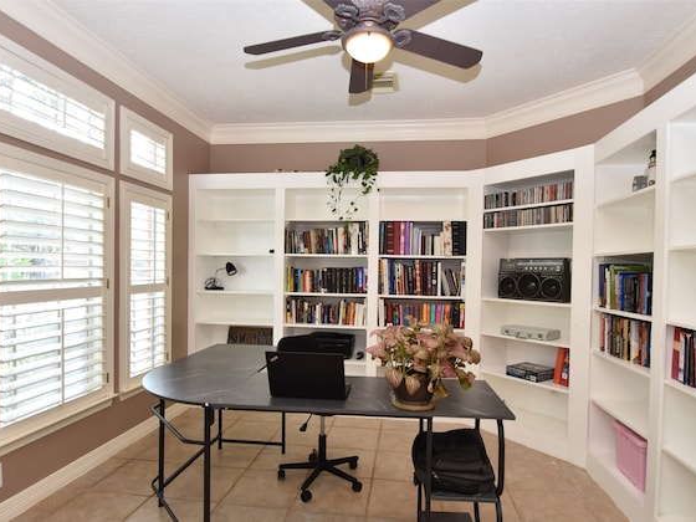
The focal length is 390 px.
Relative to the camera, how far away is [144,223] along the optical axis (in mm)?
3141

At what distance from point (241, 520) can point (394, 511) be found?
841mm

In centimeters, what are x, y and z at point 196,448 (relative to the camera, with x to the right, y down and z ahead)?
(-115, 143, 304)

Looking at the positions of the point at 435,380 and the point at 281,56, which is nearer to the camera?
the point at 435,380

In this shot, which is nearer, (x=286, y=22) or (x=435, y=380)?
(x=435, y=380)

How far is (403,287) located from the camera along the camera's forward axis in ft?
11.8

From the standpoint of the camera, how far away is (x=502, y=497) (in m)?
2.35

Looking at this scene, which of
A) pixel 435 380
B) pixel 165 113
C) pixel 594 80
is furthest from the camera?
pixel 165 113

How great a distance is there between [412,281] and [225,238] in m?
2.00

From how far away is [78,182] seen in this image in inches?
98.6

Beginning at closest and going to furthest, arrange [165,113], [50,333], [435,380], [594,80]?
[435,380] < [50,333] < [594,80] < [165,113]

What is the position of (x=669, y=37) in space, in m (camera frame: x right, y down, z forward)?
(1.96, -1.36, 2.28)

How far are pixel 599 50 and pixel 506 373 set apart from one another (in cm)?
246

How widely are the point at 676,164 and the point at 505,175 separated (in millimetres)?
1385

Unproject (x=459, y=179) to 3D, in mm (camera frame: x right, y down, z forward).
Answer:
(1003, -731, 3455)

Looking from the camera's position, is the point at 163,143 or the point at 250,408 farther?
the point at 163,143

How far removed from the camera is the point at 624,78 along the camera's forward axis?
2763mm

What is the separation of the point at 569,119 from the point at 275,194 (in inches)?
105

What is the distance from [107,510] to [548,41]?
149 inches

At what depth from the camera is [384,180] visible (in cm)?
356

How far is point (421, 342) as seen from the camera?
1647 millimetres

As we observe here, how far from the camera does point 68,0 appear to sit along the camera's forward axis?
86.6 inches

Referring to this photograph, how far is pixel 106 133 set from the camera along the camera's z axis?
9.02 feet
